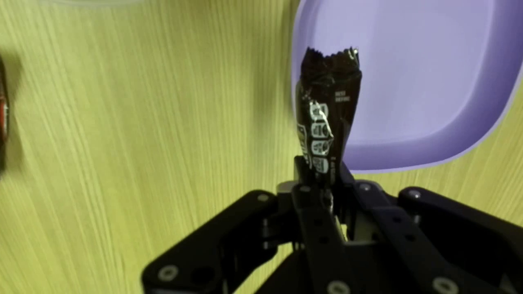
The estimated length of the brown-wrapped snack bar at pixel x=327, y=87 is five centimetres.
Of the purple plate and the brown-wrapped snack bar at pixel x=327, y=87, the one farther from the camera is the purple plate.
